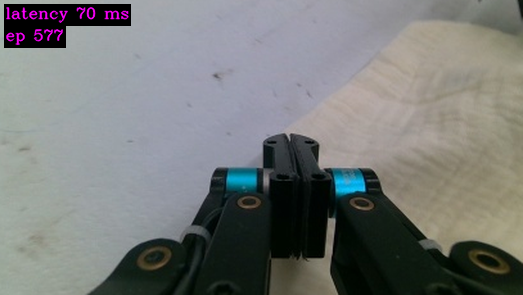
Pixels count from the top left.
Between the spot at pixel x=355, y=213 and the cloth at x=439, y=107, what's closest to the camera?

The spot at pixel x=355, y=213.

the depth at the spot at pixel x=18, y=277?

0.122 metres.

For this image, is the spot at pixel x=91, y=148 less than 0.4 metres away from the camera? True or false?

True.

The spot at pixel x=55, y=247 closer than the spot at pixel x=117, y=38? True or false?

True.

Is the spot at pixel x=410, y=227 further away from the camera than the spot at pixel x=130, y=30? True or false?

False.

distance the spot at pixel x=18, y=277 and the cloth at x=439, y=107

0.230 metres.

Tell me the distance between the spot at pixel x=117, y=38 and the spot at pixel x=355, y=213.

0.200 metres.

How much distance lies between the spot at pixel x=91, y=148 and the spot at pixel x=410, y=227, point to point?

0.156 metres.

